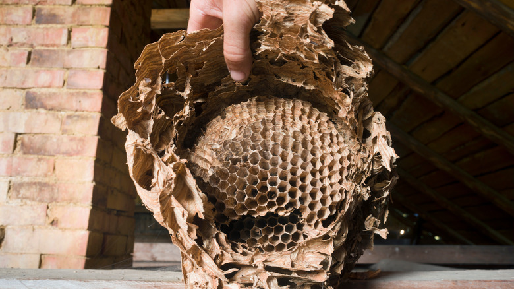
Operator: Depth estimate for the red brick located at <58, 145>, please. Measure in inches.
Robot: roughly 60.8in
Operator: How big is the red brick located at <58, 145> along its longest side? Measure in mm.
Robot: roughly 240mm
